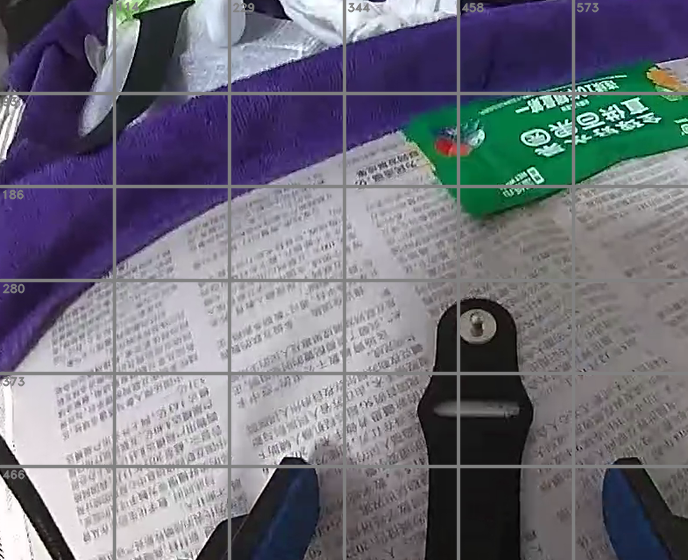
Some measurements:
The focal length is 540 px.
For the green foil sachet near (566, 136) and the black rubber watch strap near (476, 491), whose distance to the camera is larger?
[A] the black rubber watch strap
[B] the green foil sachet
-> [B]
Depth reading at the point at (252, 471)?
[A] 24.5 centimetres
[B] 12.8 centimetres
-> [B]
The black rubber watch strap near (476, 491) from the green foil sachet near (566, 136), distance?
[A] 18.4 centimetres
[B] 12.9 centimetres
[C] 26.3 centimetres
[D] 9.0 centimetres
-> [B]
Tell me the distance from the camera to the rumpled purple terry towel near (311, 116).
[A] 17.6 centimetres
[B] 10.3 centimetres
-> [A]
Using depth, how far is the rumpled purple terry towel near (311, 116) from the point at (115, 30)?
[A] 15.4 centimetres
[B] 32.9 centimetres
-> [A]
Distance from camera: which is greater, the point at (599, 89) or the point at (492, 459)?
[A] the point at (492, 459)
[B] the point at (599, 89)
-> [B]
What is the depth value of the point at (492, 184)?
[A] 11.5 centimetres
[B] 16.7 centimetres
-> [B]
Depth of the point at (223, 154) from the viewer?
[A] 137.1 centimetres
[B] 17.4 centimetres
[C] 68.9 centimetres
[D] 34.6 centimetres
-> [B]
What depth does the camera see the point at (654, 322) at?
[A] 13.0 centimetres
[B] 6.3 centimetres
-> [A]
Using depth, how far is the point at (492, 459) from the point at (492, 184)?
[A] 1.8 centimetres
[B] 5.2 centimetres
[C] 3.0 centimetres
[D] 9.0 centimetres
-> [D]
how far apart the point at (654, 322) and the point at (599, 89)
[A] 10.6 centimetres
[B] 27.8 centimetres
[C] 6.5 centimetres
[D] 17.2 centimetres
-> [A]
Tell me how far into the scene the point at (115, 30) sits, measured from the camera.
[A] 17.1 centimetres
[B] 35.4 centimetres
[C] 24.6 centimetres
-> [C]
